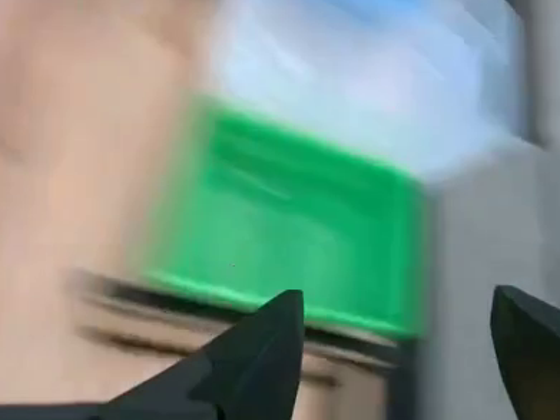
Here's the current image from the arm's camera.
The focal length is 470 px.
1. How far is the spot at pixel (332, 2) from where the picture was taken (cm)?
Around 43.3 cm
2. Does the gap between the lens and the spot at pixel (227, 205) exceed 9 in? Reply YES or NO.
YES
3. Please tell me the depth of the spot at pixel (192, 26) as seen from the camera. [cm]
Around 38.2 cm
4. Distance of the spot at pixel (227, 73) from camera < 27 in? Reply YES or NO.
YES
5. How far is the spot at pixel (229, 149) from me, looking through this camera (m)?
Around 0.357 m
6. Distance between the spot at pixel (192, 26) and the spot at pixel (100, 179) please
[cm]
Around 14.4 cm
